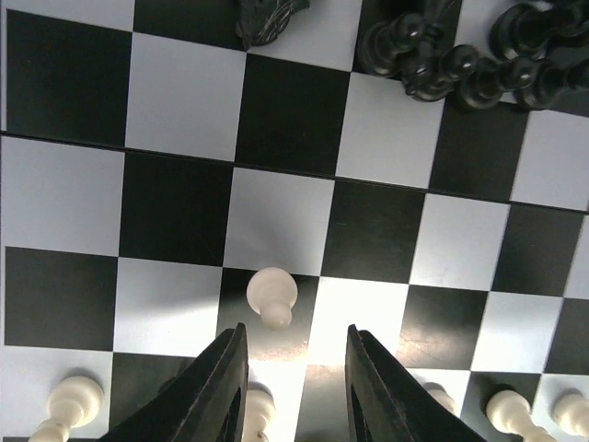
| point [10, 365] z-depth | 0.110 m |
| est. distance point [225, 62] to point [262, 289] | 0.067 m |
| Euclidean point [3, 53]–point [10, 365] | 0.091 m |
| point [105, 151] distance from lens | 0.103 m |
